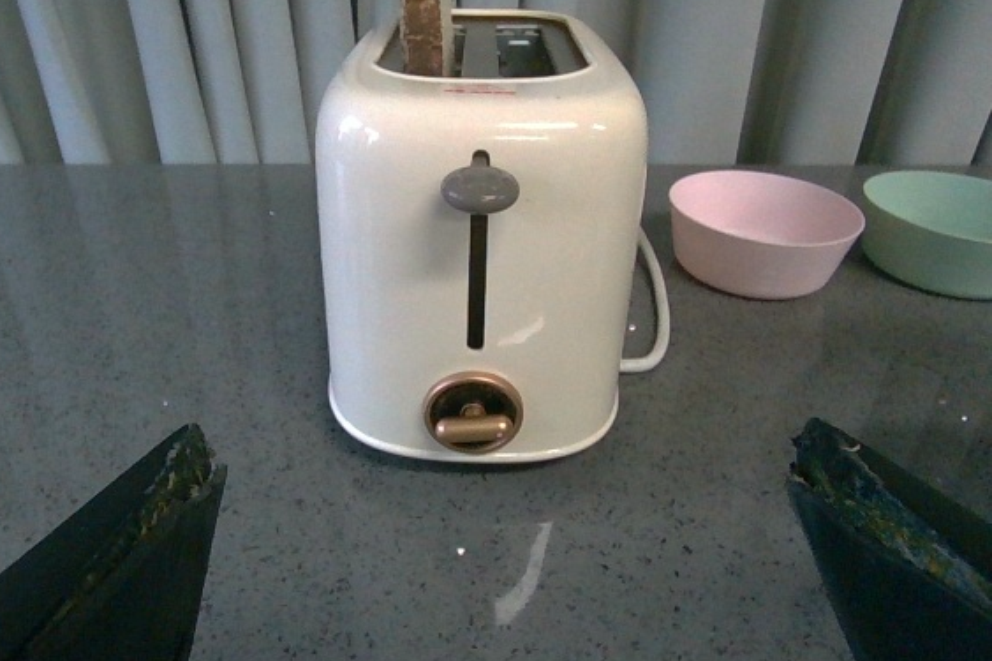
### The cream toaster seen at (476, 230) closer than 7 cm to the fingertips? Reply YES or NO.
NO

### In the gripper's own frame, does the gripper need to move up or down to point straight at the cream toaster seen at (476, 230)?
down

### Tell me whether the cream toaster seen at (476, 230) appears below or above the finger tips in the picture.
above

